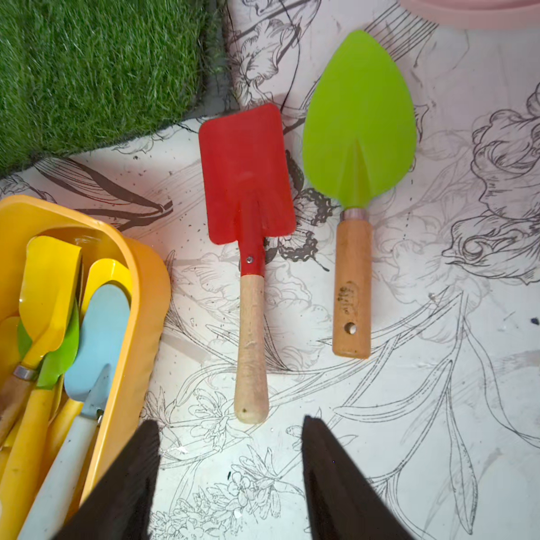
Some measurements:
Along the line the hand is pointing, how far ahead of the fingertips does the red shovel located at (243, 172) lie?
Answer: Approximately 0.169 m.
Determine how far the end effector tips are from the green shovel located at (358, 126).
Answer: Roughly 0.195 m.
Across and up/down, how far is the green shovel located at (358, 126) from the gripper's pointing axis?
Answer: To center the green shovel located at (358, 126) on the tool axis, the gripper moves 0.084 m to the right and 0.074 m up.
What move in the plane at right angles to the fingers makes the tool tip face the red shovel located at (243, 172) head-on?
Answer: About 0.008 m to the right and 0.044 m up.
